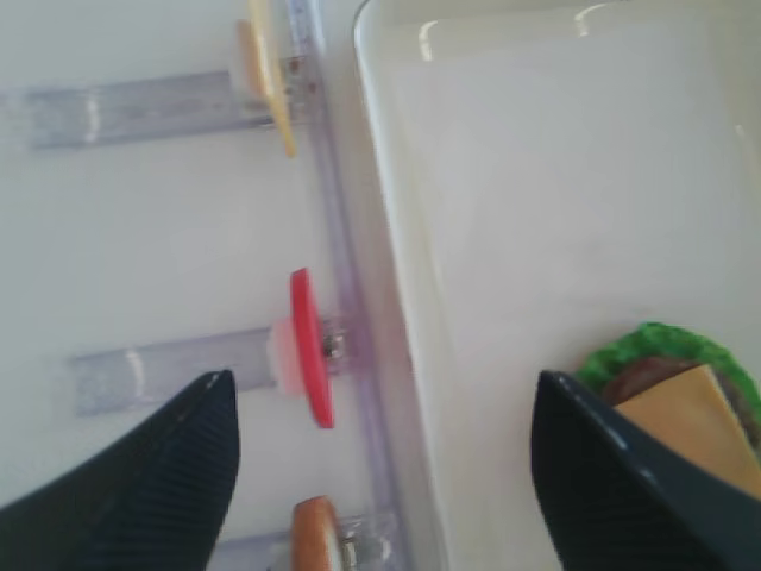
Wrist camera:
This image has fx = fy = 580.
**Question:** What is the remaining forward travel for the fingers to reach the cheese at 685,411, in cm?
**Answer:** I'd say 14.5 cm.

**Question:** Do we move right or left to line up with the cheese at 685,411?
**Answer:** That's right.

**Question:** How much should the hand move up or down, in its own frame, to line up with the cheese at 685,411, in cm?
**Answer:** The gripper should go 10.9 cm down.

